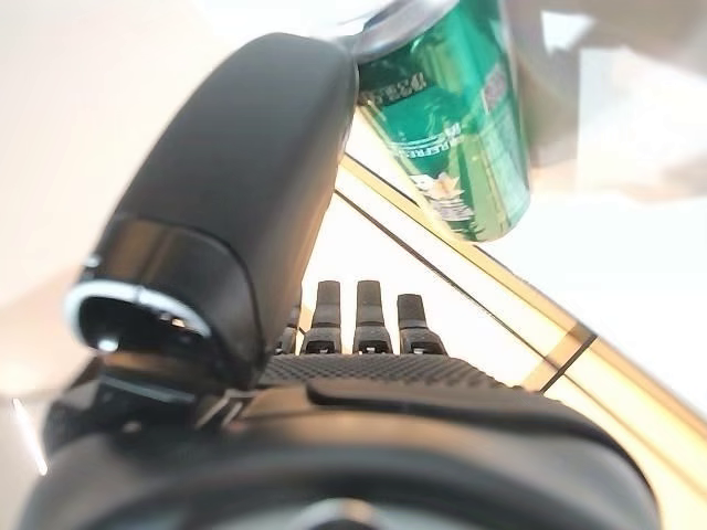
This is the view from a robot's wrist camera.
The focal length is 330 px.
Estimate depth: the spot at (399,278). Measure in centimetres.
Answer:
54.7 cm from the camera.
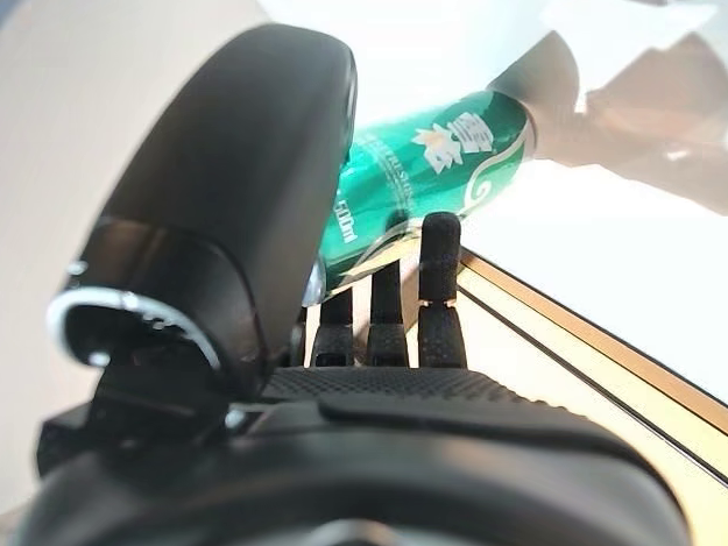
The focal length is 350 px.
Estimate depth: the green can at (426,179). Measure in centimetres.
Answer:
13.9 cm from the camera.
